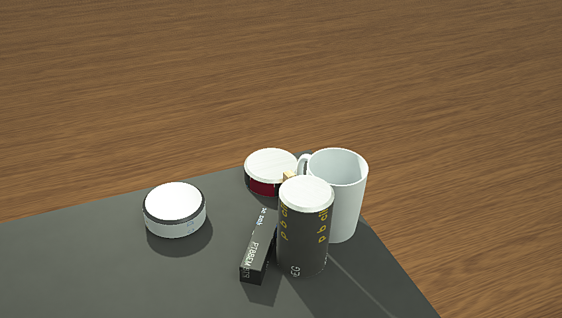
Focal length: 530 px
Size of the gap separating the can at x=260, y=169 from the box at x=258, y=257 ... 4.9 cm
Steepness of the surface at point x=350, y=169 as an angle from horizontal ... 89 degrees
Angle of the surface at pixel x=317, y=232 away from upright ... 0 degrees
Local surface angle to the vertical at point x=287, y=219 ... 0 degrees
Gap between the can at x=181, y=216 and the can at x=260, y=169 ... 7.6 cm
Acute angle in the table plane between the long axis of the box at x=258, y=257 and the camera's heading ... 12 degrees
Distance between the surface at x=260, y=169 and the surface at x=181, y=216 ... 14.5 cm
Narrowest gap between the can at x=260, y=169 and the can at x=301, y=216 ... 8.9 cm
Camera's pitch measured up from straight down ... 52 degrees
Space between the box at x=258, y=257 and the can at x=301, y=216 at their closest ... 0.7 cm
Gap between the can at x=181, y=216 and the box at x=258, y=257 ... 7.7 cm
